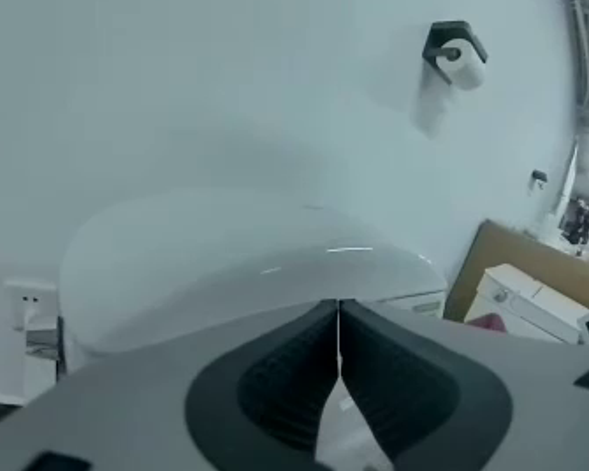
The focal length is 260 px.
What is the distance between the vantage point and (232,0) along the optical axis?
0.934ft

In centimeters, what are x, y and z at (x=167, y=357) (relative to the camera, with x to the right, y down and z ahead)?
(-3.8, 3.8, 7.8)

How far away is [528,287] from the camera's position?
2.557ft

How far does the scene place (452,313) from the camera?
127.0 centimetres

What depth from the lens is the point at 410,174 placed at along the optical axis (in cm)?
65.7

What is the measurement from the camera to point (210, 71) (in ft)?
1.071

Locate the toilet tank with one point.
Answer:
(232,255)

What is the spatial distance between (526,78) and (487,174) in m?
0.590

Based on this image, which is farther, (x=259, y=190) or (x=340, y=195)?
(x=340, y=195)

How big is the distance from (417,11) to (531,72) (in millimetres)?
1103

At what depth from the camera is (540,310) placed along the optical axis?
25.09 inches

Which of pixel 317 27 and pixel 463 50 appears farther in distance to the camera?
pixel 463 50

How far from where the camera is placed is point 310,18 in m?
0.344

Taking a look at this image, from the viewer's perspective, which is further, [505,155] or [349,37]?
[505,155]

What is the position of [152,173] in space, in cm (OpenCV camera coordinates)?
(-20.7, -8.1, 36.1)

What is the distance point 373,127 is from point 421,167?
24.3 centimetres

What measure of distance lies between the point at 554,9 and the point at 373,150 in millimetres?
1940

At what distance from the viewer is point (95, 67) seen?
0.259 meters
